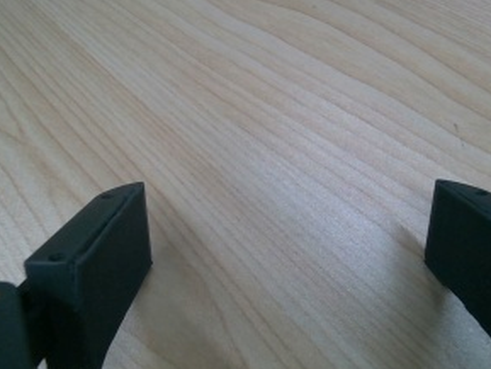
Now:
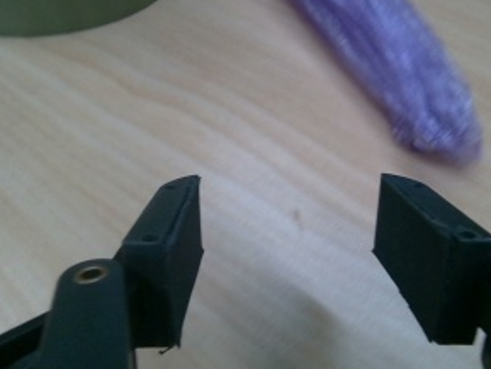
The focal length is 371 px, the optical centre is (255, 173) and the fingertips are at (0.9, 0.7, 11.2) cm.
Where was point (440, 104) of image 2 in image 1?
out of view
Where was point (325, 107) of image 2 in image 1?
[478, 15]
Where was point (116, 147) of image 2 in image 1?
[244, 51]
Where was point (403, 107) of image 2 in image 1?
out of view
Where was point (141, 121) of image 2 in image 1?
[268, 25]
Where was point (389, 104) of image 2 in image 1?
out of view
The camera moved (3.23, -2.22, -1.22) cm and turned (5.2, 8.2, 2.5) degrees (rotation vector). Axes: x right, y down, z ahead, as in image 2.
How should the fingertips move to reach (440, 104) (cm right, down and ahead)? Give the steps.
Match in image 1: out of view, so can't triangulate
Estimated depth ~ 16.4 cm
Right of the camera = (x - centre x) * depth / focal length = (440 - 255) * 16.4 / 371 = 8.2 cm
Down from the camera = (y - centre y) * depth / focal length = (104 - 173) * 16.4 / 371 = -3.1 cm
From the fingertips = (right, down, depth) - fingertips = (8.2, -3.1, 16.4) - (0.9, 0.7, 11.2) = (7.3, -3.8, 5.2) cm
If I closed now, would that point be between the fingertips? no
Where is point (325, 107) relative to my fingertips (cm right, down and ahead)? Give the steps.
Match in image 1: (478, 15)
Lens distortion: small
Without the rotation = (478, 15) rotated by (-5.2, -8.2, -2.5) degrees = (400, 55)
Shift in x = 400 - 325 = 75 px
Pixels from centre = 400 - 255 = 145 px
Depth = (focal length * move right - pixels from centre * move ahead) / shift = (371 * 3.23 - 145 * (-1.22)) / 75 = (1198.33 - (-176.9)) / 75 = 1375.23 / 75 = 18.3 cm
Right of the camera = (x - centre x) * depth / focal length = (325 - 255) * 18.3 / 371 = 3.5 cm
Down from the camera = (y - centre y) * depth / focal length = (107 - 173) * 18.3 / 371 = -3.3 cm
From the fingertips = (right, down, depth) - fingertips = (3.5, -3.3, 18.3) - (0.9, 0.7, 11.2) = (2.6, -4.0, 7.1) cm
If I closed now, would that point be between the fingertips? no
